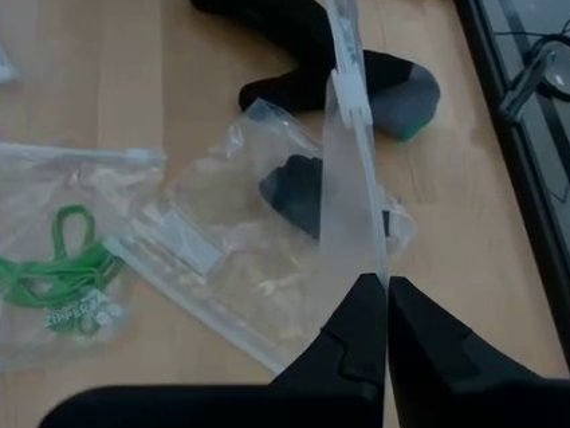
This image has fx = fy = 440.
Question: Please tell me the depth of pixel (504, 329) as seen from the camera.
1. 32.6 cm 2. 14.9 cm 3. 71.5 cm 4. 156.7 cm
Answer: 1.

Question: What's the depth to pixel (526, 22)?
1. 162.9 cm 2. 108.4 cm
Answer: 1.

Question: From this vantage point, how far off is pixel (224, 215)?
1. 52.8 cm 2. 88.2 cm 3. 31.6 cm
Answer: 3.

